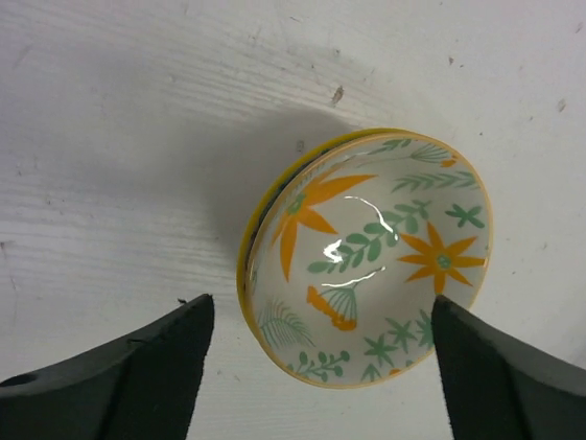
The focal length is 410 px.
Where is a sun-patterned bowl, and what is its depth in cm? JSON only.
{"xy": [374, 225], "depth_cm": 22.3}
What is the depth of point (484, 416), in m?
0.097
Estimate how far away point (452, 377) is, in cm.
12.2
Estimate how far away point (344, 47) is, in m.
0.200
